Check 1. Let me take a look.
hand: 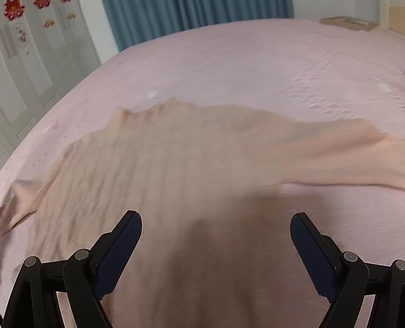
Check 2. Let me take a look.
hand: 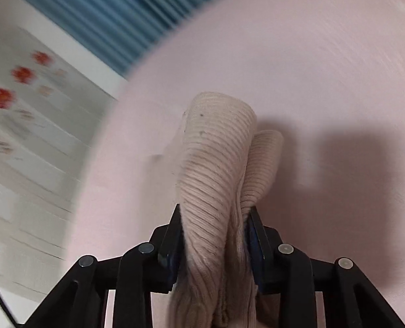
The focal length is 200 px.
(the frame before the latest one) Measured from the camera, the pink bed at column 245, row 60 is 501 mm away.
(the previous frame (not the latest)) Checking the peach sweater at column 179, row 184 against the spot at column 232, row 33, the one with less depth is the peach sweater at column 179, row 184.
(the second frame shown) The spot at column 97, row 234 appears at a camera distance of 446 mm.
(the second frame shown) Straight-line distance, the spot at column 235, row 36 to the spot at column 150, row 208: 465 mm.
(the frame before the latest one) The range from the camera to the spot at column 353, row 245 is 137 mm.
